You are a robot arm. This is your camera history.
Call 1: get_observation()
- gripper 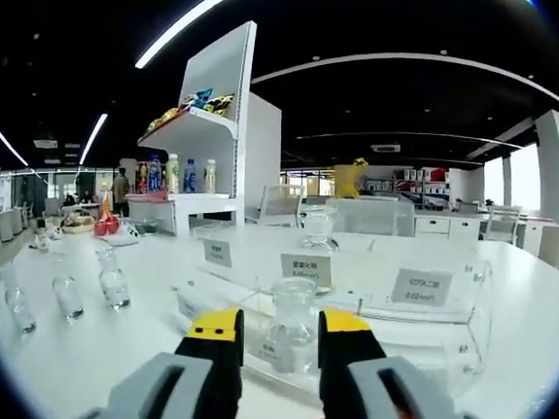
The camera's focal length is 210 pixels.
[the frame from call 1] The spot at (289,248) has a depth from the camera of 66.0 cm.
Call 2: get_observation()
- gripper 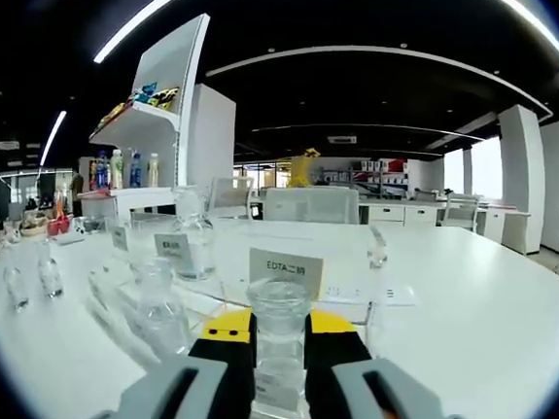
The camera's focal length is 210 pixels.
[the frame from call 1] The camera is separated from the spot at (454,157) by 427.5 cm.
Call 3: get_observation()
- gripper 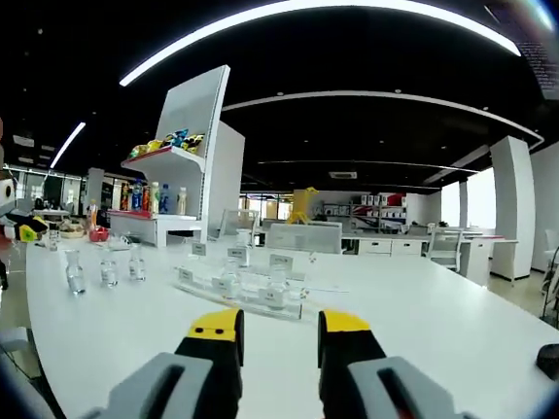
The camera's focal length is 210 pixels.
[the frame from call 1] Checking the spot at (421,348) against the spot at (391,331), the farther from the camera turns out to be the spot at (391,331).
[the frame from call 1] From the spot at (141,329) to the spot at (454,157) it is 695.6 cm.
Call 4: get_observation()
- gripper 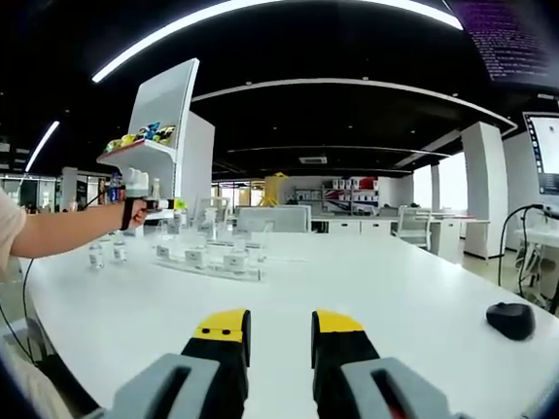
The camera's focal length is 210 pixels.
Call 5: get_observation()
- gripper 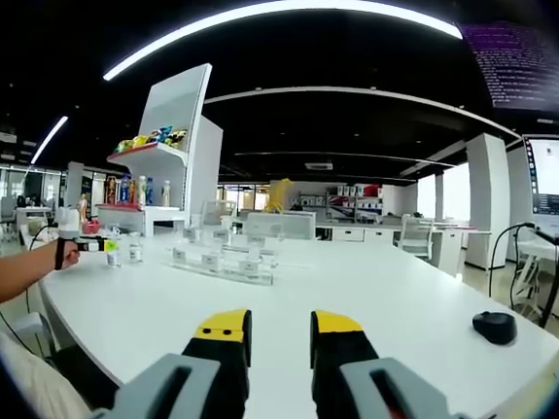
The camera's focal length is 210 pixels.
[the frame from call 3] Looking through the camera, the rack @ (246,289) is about 39.9 cm away.
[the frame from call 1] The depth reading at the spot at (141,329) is 18.9 cm.
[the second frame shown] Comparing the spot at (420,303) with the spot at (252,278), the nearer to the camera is the spot at (252,278).
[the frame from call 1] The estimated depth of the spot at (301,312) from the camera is 15.8 cm.
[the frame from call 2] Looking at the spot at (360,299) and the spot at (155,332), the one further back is the spot at (360,299).
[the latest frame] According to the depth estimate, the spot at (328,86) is 263.7 cm from the camera.
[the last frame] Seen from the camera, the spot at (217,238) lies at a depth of 56.0 cm.
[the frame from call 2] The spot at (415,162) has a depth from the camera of 505.0 cm.
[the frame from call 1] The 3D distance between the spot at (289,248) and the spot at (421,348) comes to 52.7 cm.
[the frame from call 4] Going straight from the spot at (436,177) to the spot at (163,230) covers 673.5 cm.
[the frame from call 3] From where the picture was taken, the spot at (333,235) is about 121.8 cm away.
